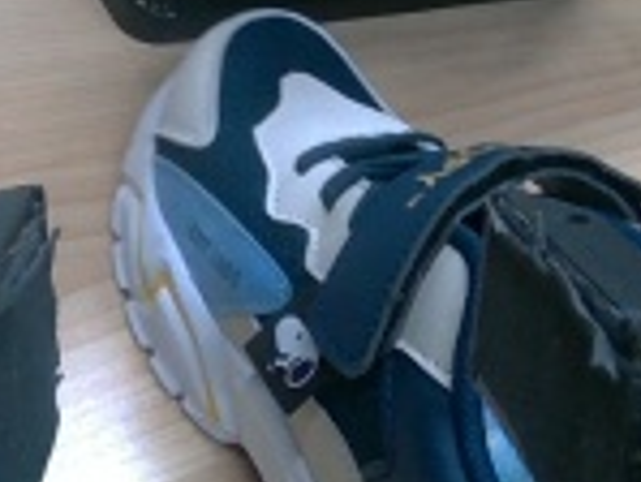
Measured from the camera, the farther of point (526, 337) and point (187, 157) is point (187, 157).
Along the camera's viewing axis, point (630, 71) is 0.446m out.
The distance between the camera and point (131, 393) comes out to 0.236m.
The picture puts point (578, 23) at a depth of 0.454m.
